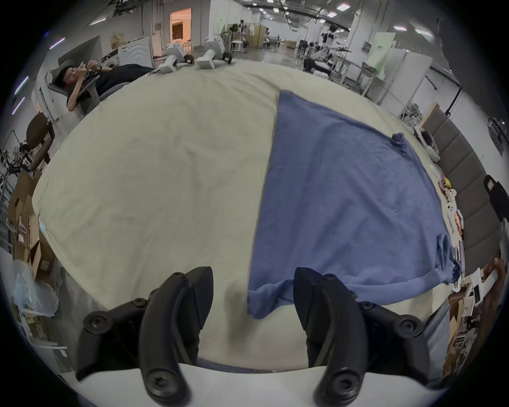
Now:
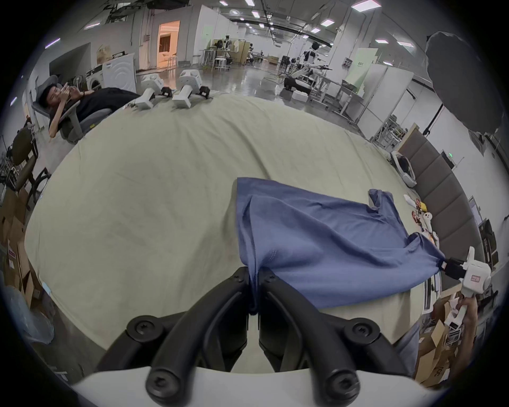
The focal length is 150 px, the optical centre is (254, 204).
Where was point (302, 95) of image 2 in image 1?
[322, 75]
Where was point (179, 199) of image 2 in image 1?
[207, 115]
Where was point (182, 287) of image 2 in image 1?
[201, 186]
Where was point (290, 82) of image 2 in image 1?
[310, 63]
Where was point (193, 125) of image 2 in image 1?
[220, 76]
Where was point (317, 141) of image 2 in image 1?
[342, 98]
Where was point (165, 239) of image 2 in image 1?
[188, 143]
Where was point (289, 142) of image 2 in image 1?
[315, 93]
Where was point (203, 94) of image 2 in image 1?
[226, 60]
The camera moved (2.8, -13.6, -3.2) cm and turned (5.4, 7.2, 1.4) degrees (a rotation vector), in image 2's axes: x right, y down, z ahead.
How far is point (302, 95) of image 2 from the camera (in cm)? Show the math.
In image 1: (322, 75)
Lens distortion: too large to triangulate
Depth ≈ 255.8 cm
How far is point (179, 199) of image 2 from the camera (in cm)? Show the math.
In image 1: (207, 115)
Lens distortion: too large to triangulate
Depth ≈ 28.6 cm
